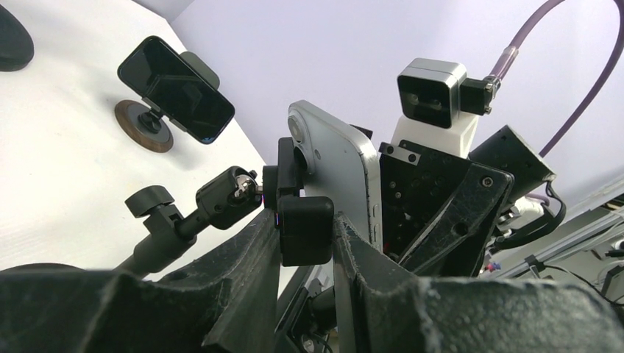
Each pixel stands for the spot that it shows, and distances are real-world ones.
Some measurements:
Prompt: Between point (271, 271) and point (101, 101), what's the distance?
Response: 44.5 centimetres

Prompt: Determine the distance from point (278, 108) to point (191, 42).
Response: 30.6 centimetres

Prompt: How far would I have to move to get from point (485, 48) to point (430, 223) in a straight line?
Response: 70.2 centimetres

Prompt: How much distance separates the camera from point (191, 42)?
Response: 86.5 centimetres

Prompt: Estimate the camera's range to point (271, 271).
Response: 11.0 centimetres

